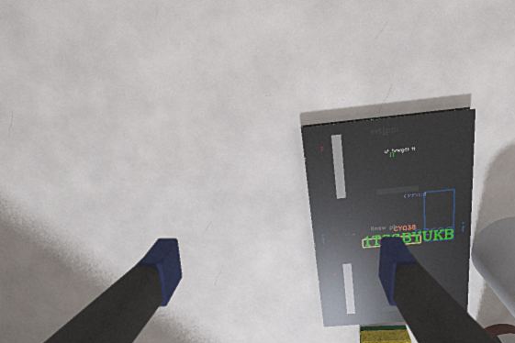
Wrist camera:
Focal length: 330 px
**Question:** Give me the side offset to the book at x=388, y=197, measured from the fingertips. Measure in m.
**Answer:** Right: 0.103 m

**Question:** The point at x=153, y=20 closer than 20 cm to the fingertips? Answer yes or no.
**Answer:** No

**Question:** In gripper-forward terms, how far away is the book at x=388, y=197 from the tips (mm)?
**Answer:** Around 198 mm

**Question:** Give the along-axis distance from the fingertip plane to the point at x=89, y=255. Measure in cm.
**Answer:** Around 21.9 cm

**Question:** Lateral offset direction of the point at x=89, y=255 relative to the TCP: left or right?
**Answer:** Left

